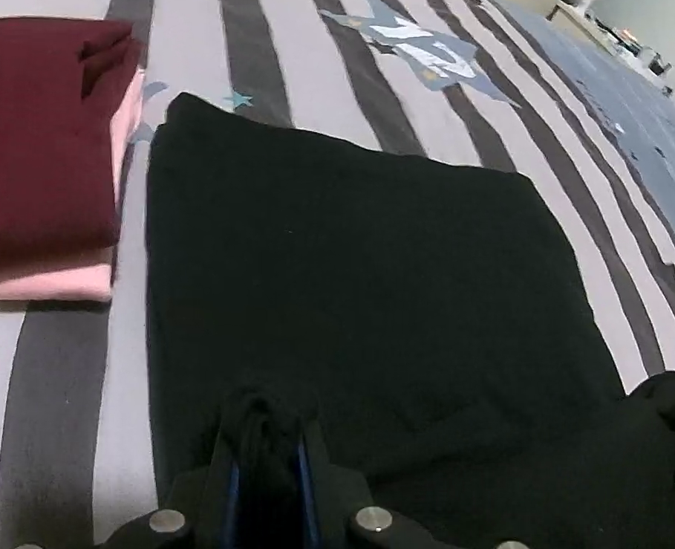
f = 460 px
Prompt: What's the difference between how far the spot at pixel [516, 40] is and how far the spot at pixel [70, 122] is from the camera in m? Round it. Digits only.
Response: 0.47

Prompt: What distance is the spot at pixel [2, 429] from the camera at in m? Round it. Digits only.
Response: 0.13

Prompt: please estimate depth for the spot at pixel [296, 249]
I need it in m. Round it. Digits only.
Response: 0.20

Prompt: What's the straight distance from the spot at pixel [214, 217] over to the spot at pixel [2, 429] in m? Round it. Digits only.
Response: 0.14

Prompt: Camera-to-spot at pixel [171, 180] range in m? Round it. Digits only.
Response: 0.22

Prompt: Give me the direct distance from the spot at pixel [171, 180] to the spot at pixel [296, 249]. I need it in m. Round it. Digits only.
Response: 0.08

